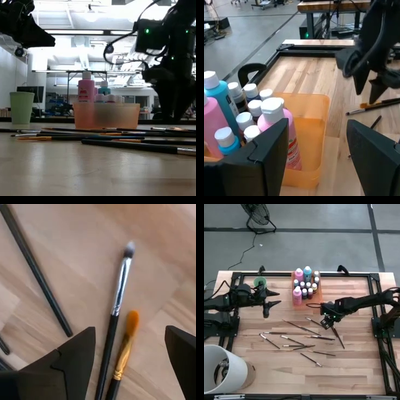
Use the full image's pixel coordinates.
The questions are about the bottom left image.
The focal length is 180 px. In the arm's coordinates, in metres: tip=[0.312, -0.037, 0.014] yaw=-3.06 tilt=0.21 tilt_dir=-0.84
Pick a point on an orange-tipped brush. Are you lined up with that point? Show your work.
Orange-tipped brush: at (128, 337)
Where the gripper would land: (135, 320)
Offset right in the picture ≈ -0.005 m
Offset up in the picture ≈ -0.014 m
Picture right, in the arm's axes = (cos(yaw), sin(yaw)) = (cos(-3.06), sin(-3.06)) = (-0.997, -0.082)
Picture up, in the arm's axes = (-sin(yaw), cos(yaw)) = (0.082, -0.997)
Move = offset right · picture right + offset up · picture up = -0.005 · (-0.997, -0.082) + (-0.014) · (0.082, -0.997) = (0.004, 0.014) m
Target = tip + move = (0.312, -0.037) + (0.004, 0.014) = (0.316, -0.023) m
Length of the move = √(0.004² + 0.014²) = 0.015 m
Lined up (within 0.02 m)? 0.015 < 0.02, so yes
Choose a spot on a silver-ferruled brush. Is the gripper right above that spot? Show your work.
Silver-ferruled brush: at (120, 293)
Where the gripper would land: (135, 320)
Offset right in the picture ≈ -0.011 m
Offset up in the picture ≈ 0.020 m
Picture right, in the arm's axes = (cos(yaw), sin(yaw)) = (cos(-3.06), sin(-3.06)) = (-0.997, -0.082)
Picture up, in the arm's axes = (-sin(yaw), cos(yaw)) = (0.082, -0.997)
Move = offset right · picture right + offset up · picture up = -0.011 · (-0.997, -0.082) + 0.020 · (0.082, -0.997) = (0.013, -0.019) m
Target = tip + move = (0.312, -0.037) + (0.013, -0.019) = (0.325, -0.056) m
Length of the move = √(0.013² + (-0.019)²) = 0.023 m
Lined up (within 0.02 m)? 0.023 ≥ 0.02, so no
